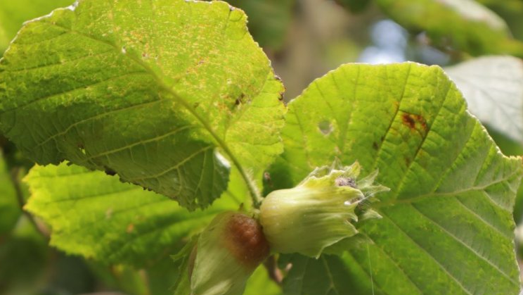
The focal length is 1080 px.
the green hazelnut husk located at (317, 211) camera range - 25.7 centimeters.
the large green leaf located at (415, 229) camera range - 28.4 centimeters.
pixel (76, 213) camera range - 31.0 centimeters.
